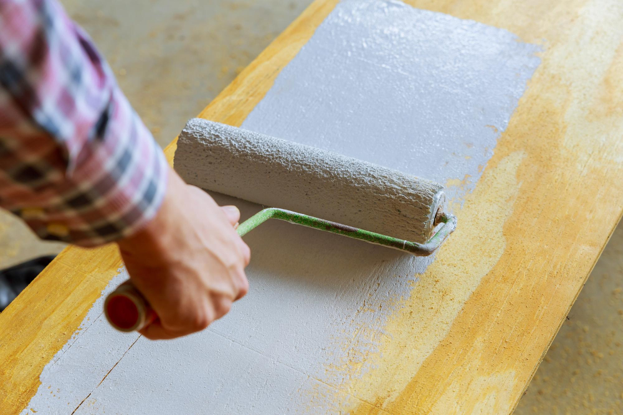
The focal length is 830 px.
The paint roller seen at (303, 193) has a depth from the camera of 71 cm.
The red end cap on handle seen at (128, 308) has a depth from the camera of 52 cm.
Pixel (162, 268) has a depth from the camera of 50 cm.
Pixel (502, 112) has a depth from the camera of 83 cm.
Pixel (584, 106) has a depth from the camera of 83 cm.
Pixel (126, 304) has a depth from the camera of 52 cm.
